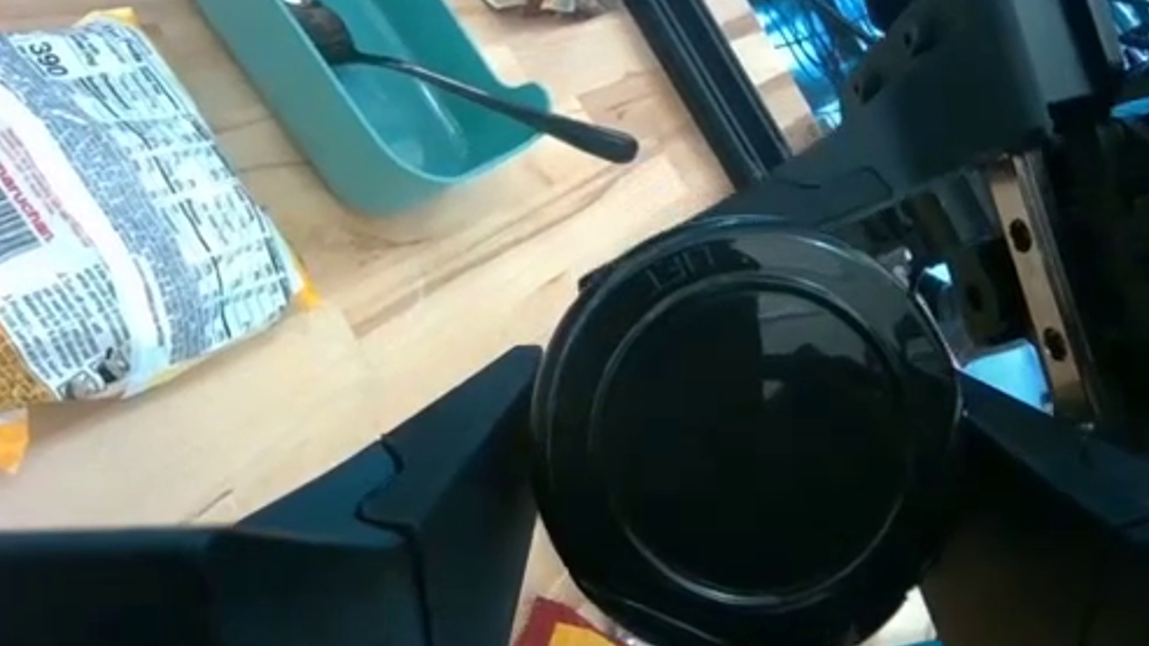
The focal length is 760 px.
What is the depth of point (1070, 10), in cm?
12.0
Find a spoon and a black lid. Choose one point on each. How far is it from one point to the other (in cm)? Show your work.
Spoon: at (593, 138), depth: about 34.6 cm
Black lid: at (749, 392), depth: about 7.8 cm
Difference across the image: about 7.4 cm
Depth difference = 34.6 - 7.8 = 26.8 cm
Straight-line distance = sqrt(difference across the image^2 + depth difference^2) = sqrt(7.4^2 + 26.8^2) = 27.8 cm
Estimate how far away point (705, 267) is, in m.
0.079
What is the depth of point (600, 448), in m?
0.078
